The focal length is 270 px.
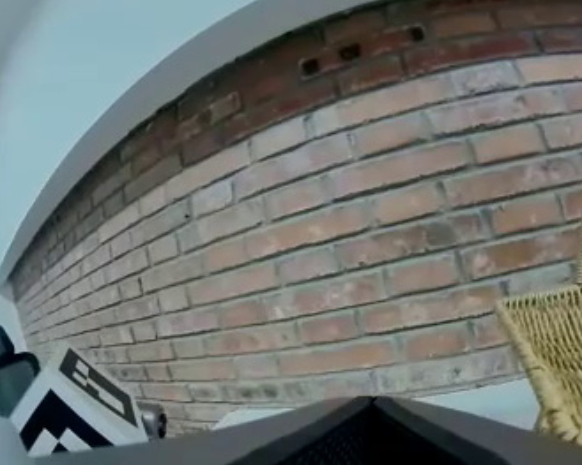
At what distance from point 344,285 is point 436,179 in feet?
0.750

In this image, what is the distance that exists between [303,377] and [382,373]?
15.6 centimetres

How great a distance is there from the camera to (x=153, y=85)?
0.503 m

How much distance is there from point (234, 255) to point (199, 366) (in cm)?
29.3

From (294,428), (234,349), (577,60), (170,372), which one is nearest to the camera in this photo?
(294,428)

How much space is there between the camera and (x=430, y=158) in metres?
0.370

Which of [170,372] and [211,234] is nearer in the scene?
[211,234]

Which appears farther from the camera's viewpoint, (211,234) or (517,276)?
(211,234)

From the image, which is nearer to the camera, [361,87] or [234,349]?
[361,87]

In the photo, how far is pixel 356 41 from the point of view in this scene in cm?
42.6

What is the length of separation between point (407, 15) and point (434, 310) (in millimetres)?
520

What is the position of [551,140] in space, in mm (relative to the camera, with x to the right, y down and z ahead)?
(381, -161, 278)

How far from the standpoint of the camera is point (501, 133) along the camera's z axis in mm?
317

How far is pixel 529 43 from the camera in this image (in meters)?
0.287

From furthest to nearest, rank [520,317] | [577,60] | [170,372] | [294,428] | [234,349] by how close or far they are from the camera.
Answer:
[170,372] > [234,349] > [577,60] > [520,317] > [294,428]

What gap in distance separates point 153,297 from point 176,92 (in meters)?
0.465

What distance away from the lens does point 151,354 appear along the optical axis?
0.687m

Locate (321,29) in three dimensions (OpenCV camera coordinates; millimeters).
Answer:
(33, -385, 457)

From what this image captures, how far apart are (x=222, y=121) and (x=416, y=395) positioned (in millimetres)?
640

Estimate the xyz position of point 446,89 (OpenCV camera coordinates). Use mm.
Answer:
(231, -240, 357)

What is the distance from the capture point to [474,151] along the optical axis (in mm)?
337

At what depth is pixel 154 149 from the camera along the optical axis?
0.650 m

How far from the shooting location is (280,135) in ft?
1.609
